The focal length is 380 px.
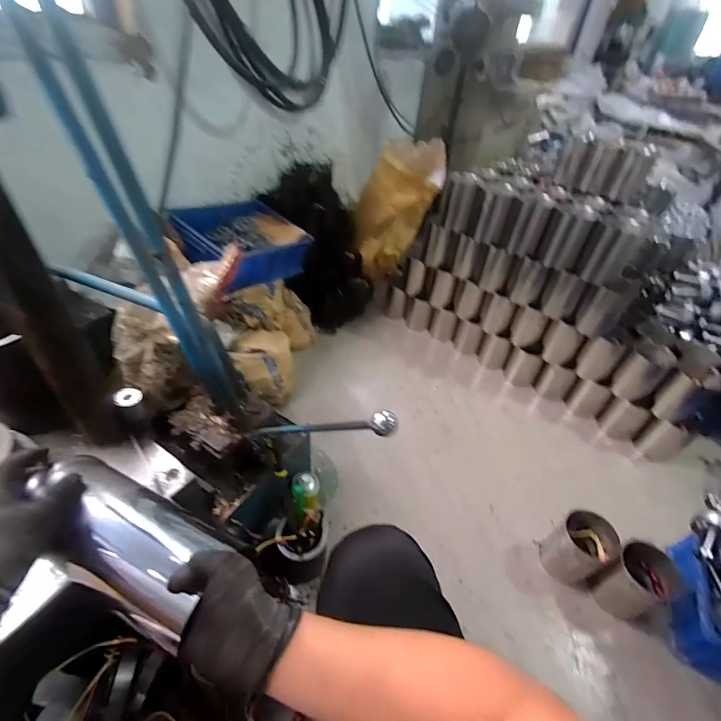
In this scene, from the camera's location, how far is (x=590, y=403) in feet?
4.33

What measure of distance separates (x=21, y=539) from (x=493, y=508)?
3.354 ft

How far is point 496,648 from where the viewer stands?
2.726ft

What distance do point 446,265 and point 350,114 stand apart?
0.85 meters

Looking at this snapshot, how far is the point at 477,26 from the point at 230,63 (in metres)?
0.99

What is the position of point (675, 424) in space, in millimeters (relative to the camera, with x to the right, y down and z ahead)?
(1006, 205, 1207)

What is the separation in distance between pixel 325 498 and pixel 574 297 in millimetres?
984

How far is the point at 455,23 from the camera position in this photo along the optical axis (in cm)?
148.3

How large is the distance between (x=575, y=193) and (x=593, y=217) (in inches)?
8.45

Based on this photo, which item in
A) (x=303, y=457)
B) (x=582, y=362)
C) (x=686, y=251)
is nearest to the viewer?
(x=303, y=457)

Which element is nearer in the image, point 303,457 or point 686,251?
point 303,457

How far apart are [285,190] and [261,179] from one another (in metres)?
0.20

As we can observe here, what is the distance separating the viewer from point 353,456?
119.9 centimetres

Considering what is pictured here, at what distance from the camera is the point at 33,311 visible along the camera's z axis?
473 millimetres

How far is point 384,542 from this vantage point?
1.543ft

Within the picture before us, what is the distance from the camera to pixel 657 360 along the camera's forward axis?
3.851 feet

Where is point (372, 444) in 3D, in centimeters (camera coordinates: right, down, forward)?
(3.8, 27.7, 123.5)

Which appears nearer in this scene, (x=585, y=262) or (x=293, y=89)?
(x=585, y=262)

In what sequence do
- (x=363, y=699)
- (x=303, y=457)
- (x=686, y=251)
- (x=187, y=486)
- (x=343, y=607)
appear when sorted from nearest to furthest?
(x=363, y=699)
(x=343, y=607)
(x=187, y=486)
(x=303, y=457)
(x=686, y=251)

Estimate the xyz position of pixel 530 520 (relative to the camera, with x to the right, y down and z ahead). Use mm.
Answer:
(471, 446, 1042)

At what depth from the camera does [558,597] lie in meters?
0.91

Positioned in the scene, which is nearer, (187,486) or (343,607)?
(343,607)

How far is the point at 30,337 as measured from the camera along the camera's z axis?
1.588 feet
